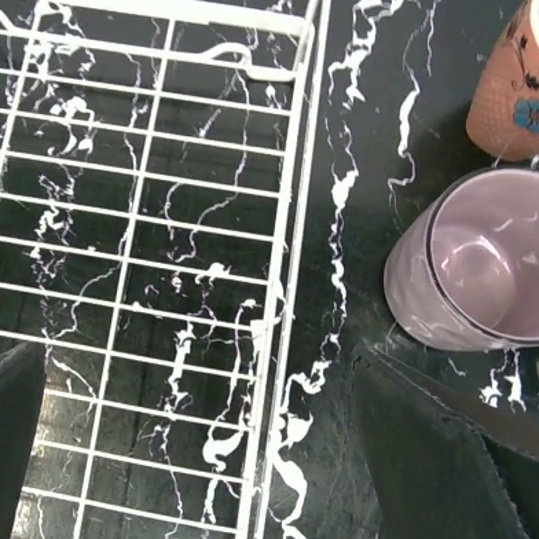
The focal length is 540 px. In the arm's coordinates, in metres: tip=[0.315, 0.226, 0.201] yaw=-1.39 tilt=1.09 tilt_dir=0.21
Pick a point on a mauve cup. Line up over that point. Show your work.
Mauve cup: pixel (506, 263)
Where the gripper would land: (217, 389)
Error right in the picture ≈ 0.180 m
Error up in the picture ≈ 0.075 m
Picture right, in the arm's axes = (cos(yaw), sin(yaw)) = (cos(-1.39), sin(-1.39)) = (0.180, -0.984)
Picture up, in the arm's axes = (-sin(yaw), cos(yaw)) = (0.984, 0.180)
Move = error right × picture right + error up × picture up = 0.180 × (0.180, -0.984) + 0.075 × (0.984, 0.180) = (0.106, -0.164) m
Goal = tip + move = (0.315, 0.226) + (0.106, -0.164) = (0.421, 0.062) m
Length of the move = √(0.106² + (-0.164)²) = 0.195 m
Lined up already (within 0.02 m)? 0.195 ≥ 0.02, so no
